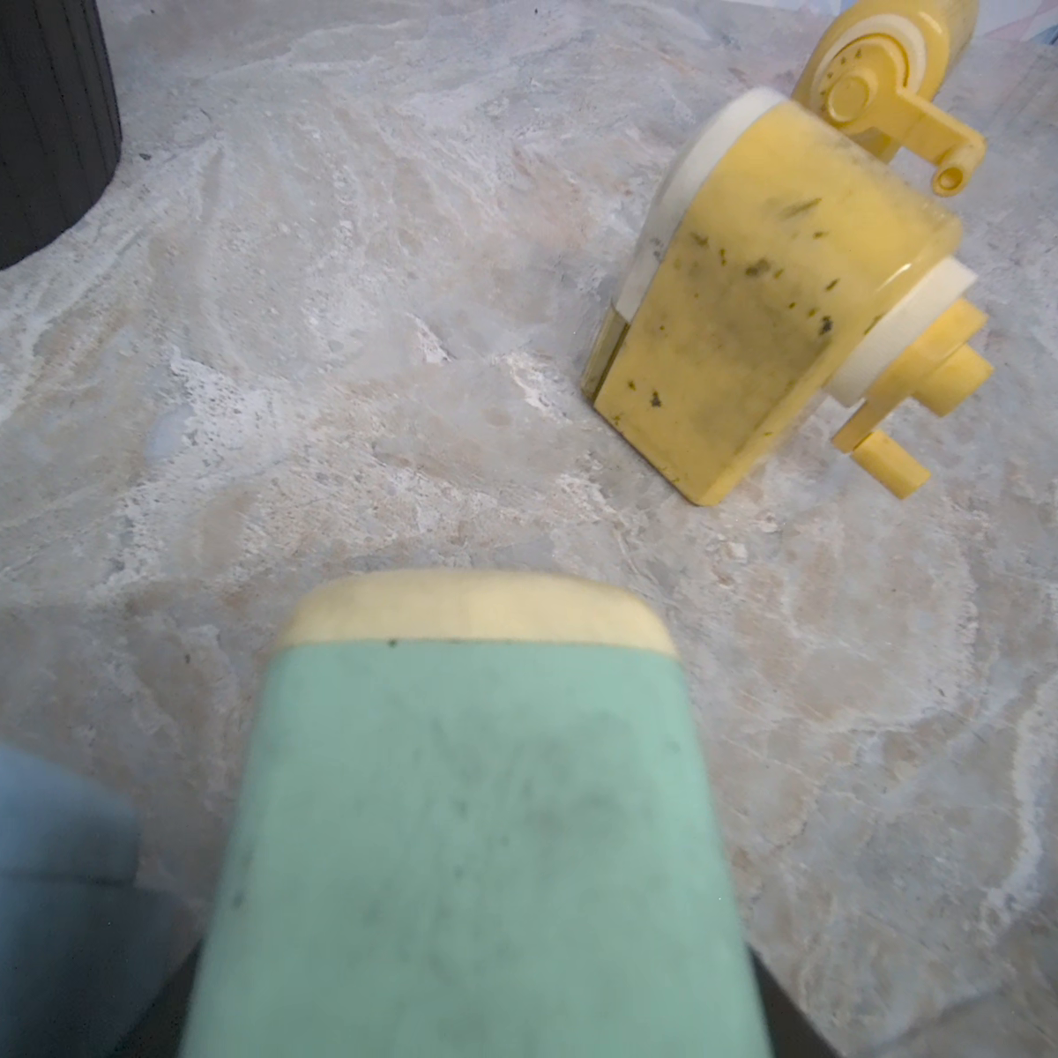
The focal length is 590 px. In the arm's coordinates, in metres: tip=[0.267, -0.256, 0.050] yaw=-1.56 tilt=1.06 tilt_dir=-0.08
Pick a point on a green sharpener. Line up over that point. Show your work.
Green sharpener: at (460, 824)
Going straight down, the gripper lands at: (469, 872)
Error right in the picture ≈ -0.008 m
Error up in the picture ≈ 0.000 m
Picture right, in the arm's axes = (cos(yaw), sin(yaw)) = (cos(-1.56), sin(-1.56)) = (0.011, -1.000)
Picture up, in the arm's axes = (-sin(yaw), cos(yaw)) = (1.000, 0.011)
Move = error right * picture right + error up * picture up = -0.008 * (0.011, -1.000) + 0.000 * (1.000, 0.011) = (0.000, 0.008) m
Goal = tip + move = (0.267, -0.256) + (0.000, 0.008) = (0.267, -0.248) m
Length of the move = sqrt(0.000^2 + 0.008^2) = 0.008 m
Lined up before moving (within 0.02 m)? 0.008 < 0.02, so yes
